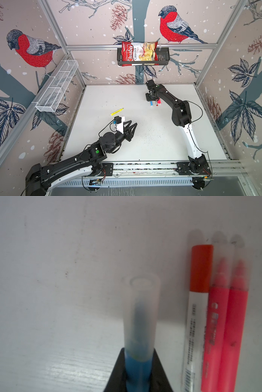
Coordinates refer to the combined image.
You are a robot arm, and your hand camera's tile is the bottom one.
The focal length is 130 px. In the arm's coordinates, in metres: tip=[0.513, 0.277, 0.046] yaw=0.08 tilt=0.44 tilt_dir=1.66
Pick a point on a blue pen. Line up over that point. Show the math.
Blue pen: at (138, 371)
Spot straight below the gripper: (136, 353)
Error right in the image ≈ 0.001 m
Error up in the image ≈ 0.004 m
Image right, in the arm's axes = (cos(yaw), sin(yaw)) = (cos(0.08), sin(0.08)) = (0.997, 0.080)
Image up, in the arm's axes = (-sin(yaw), cos(yaw)) = (-0.080, 0.997)
Move = error right × image right + error up × image up = 0.001 × (0.997, 0.080) + 0.004 × (-0.080, 0.997) = (0.001, 0.004) m
New position = tip + move = (0.513, 0.277) + (0.001, 0.004) = (0.514, 0.281) m
Distance to move = √(0.001² + 0.004²) = 0.004 m
Lined up before the move (within 0.02 m)? 0.004 < 0.02, so yes
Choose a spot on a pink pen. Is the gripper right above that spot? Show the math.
Pink pen: at (215, 326)
Spot straight below the gripper: (136, 353)
Error right in the image ≈ 0.070 m
Error up in the image ≈ 0.011 m
Image right, in the arm's axes = (cos(yaw), sin(yaw)) = (cos(0.08), sin(0.08)) = (0.997, 0.080)
Image up, in the arm's axes = (-sin(yaw), cos(yaw)) = (-0.080, 0.997)
Move = error right × image right + error up × image up = 0.070 × (0.997, 0.080) + 0.011 × (-0.080, 0.997) = (0.069, 0.017) m
New position = tip + move = (0.513, 0.277) + (0.069, 0.017) = (0.582, 0.294) m
Distance to move = √(0.069² + 0.017²) = 0.071 m
Lined up (within 0.02 m)? 0.071 ≥ 0.02, so no
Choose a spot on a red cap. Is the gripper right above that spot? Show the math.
Red cap: at (201, 266)
Spot straight below the gripper: (136, 353)
Error right in the image ≈ 0.056 m
Error up in the image ≈ 0.062 m
Image right, in the arm's axes = (cos(yaw), sin(yaw)) = (cos(0.08), sin(0.08)) = (0.997, 0.080)
Image up, in the arm's axes = (-sin(yaw), cos(yaw)) = (-0.080, 0.997)
Move = error right × image right + error up × image up = 0.056 × (0.997, 0.080) + 0.062 × (-0.080, 0.997) = (0.051, 0.066) m
New position = tip + move = (0.513, 0.277) + (0.051, 0.066) = (0.564, 0.343) m
Distance to move = √(0.051² + 0.066²) = 0.083 m
Lined up (within 0.02 m)? 0.083 ≥ 0.02, so no
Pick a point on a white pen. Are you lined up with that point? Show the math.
White pen: at (191, 336)
Spot straight below the gripper: (136, 353)
Error right in the image ≈ 0.048 m
Error up in the image ≈ 0.003 m
Image right, in the arm's axes = (cos(yaw), sin(yaw)) = (cos(0.08), sin(0.08)) = (0.997, 0.080)
Image up, in the arm's axes = (-sin(yaw), cos(yaw)) = (-0.080, 0.997)
Move = error right × image right + error up × image up = 0.048 × (0.997, 0.080) + 0.003 × (-0.080, 0.997) = (0.048, 0.007) m
New position = tip + move = (0.513, 0.277) + (0.048, 0.007) = (0.561, 0.284) m
Distance to move = √(0.048² + 0.007²) = 0.049 m
Lined up (within 0.02 m)? 0.049 ≥ 0.02, so no
